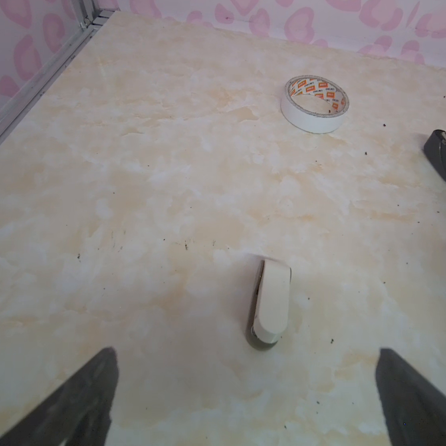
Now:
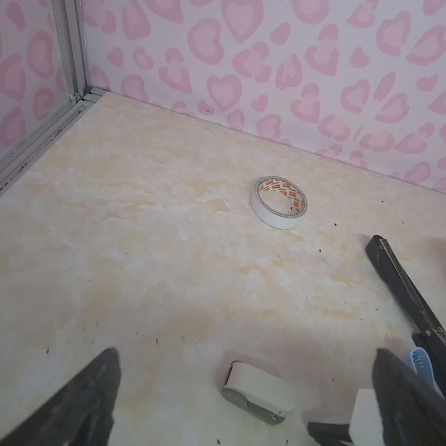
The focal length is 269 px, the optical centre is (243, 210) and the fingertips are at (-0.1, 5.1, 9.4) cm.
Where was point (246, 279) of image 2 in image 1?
[279, 186]
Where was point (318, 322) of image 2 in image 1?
[365, 226]
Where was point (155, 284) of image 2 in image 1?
[180, 194]
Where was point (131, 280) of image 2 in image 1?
[155, 191]
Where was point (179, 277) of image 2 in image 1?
[205, 186]
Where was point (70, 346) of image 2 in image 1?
[100, 252]
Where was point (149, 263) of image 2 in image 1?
[173, 174]
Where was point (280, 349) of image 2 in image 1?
[322, 253]
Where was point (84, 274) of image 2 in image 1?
[108, 187]
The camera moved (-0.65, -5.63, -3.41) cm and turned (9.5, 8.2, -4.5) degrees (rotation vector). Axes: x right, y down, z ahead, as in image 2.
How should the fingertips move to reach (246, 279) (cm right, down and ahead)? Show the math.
Same point in image 1: (279, 186)
Lens distortion: small, but non-square pixels can throw off triangulation
Estimated depth ≈ 34.6 cm
Right of the camera ≈ 0.3 cm
Down from the camera ≈ 8.3 cm
Offset = (right, down, depth) - fingertips = (0.3, 8.3, 34.6) - (-0.1, 5.1, 9.4) = (0.4, 3.2, 25.2) cm
Is that point where the fingertips would close? no
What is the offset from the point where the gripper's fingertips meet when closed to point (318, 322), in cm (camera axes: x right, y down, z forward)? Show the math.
Same point in image 1: (365, 226)
Lens distortion: small, but non-square pixels can throw off triangulation
Estimated depth ≈ 33.4 cm
Right of the camera ≈ 9.3 cm
Down from the camera ≈ 13.1 cm
Offset = (right, down, depth) - fingertips = (9.3, 13.1, 33.4) - (-0.1, 5.1, 9.4) = (9.4, 8.0, 24.0) cm
Is that point where the fingertips would close? no
